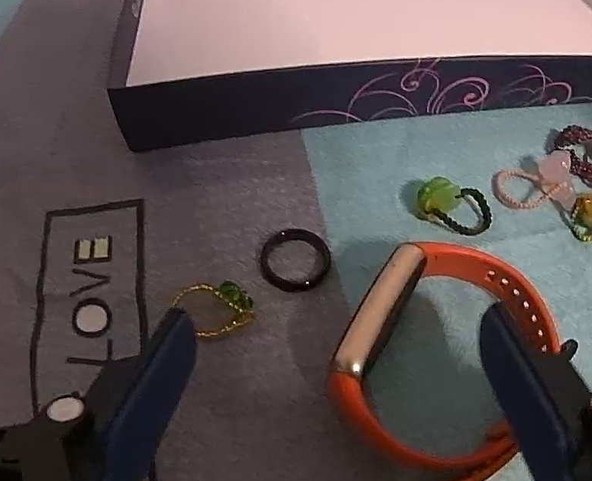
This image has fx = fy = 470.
**Question:** Work out how far pixel [82, 356] is from the camera's viewpoint. Tell me briefly.
**Answer:** About 13.3 cm.

**Question:** camera distance: pixel [509, 104] less than pixel [454, 198]? Return a boolean.
**Answer:** false

**Question:** What depth does the camera see pixel [480, 153] at? Tell me briefly.
**Answer:** 17.7 cm, roughly.

**Question:** Tell me whether pixel [315, 443] is closer to the camera than pixel [393, 123]. Return a boolean.
**Answer:** true

**Question:** Depth to pixel [333, 82], please. Tell me briefly.
**Answer:** Estimated at 16.4 cm.

**Question:** distance from pixel [393, 123] to pixel [315, 443]? Tell me briefly.
**Answer:** Best guess: 12.7 cm.

